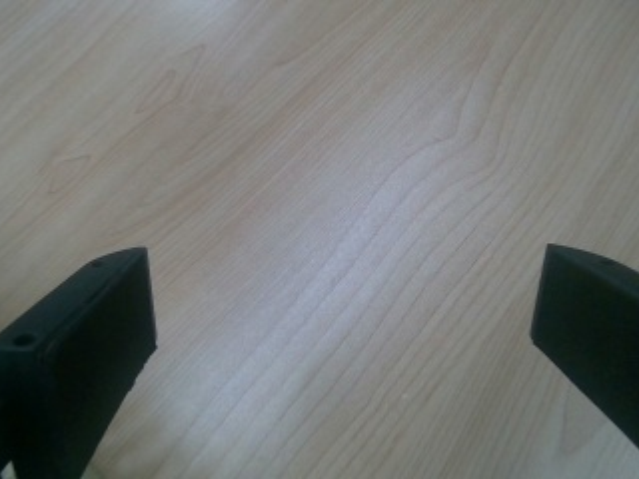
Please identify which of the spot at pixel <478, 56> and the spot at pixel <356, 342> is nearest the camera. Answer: spot at pixel <356, 342>
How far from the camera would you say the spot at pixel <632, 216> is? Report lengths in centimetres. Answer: 21.9
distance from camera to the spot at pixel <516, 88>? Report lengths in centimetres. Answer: 24.6
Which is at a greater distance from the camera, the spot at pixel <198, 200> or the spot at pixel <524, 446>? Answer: spot at pixel <198, 200>
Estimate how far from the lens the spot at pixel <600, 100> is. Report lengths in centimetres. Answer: 24.1
